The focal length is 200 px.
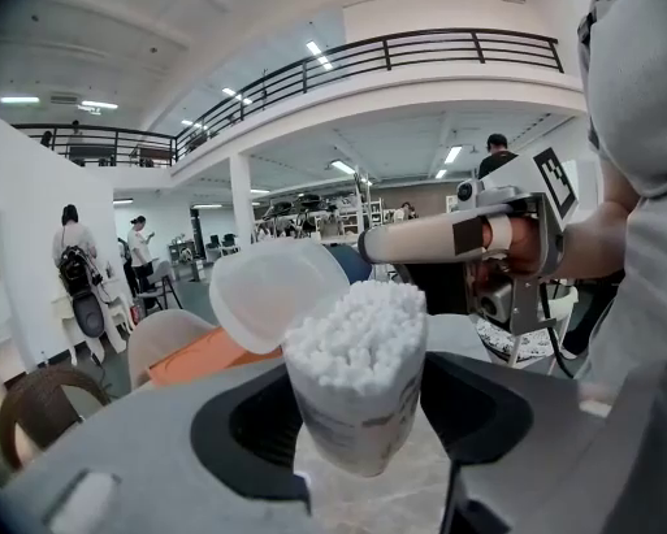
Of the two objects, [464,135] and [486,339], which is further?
[464,135]

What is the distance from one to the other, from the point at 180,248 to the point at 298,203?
4299mm

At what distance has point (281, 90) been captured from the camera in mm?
2501

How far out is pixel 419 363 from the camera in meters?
0.068

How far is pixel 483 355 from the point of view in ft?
1.007

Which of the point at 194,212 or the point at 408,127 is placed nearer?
the point at 408,127

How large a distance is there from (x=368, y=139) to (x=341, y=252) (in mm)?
3177

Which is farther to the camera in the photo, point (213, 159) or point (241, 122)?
point (213, 159)

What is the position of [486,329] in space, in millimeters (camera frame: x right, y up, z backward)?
(724, -313, -751)

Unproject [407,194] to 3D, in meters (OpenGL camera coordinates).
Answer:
(2.171, 2.180, -5.316)

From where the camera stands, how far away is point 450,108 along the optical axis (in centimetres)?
174.7

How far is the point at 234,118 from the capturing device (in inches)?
118.97

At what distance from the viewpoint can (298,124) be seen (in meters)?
2.347

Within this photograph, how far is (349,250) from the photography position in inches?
57.22

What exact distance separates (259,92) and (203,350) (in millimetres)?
4140

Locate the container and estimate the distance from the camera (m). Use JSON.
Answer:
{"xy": [354, 380], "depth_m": 0.067}

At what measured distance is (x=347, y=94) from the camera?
1.953 metres

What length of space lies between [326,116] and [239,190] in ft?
5.969
